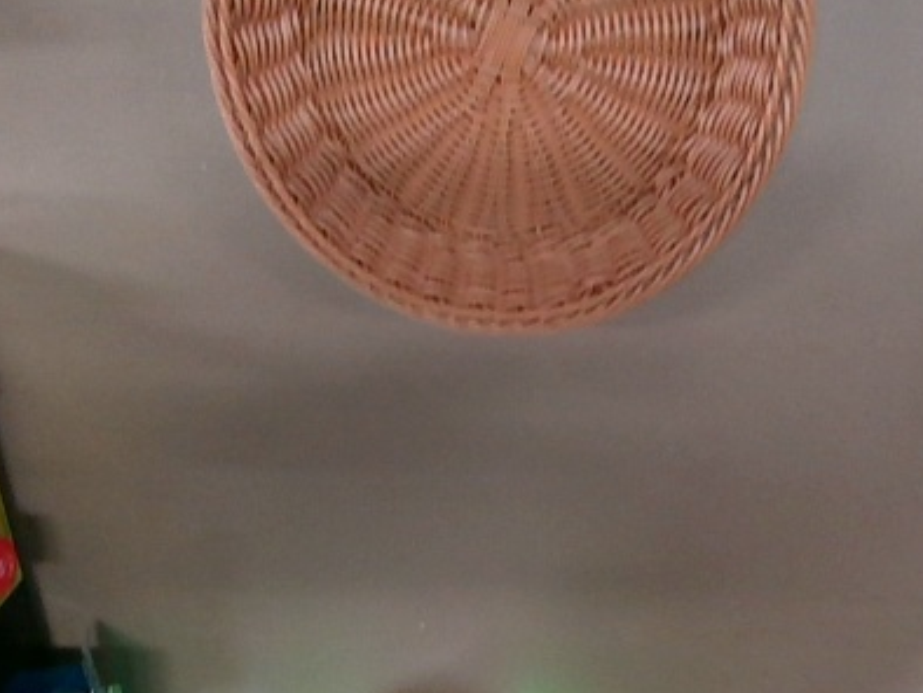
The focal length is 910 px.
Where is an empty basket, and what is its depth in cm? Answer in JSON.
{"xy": [509, 80], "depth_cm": 48.5}
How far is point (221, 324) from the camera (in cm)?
57.5
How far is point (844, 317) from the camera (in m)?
0.550
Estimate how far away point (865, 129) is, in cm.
49.7
